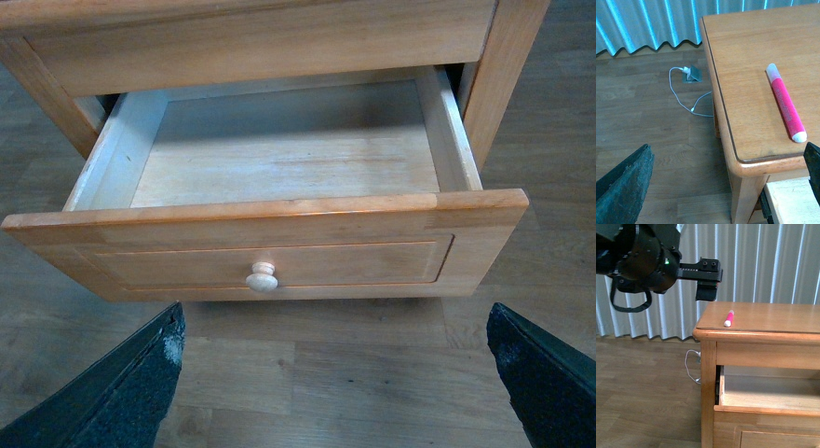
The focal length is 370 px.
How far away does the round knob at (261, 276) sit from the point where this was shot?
29.8 cm.
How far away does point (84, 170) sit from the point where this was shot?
34.4 cm.
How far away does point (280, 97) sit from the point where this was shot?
47.8 cm.
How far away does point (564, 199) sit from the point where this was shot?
68.9 cm.
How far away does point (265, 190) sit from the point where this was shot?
40.1 cm.
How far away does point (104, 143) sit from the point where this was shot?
36.7 cm.
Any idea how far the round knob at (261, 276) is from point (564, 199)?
66.4 cm.
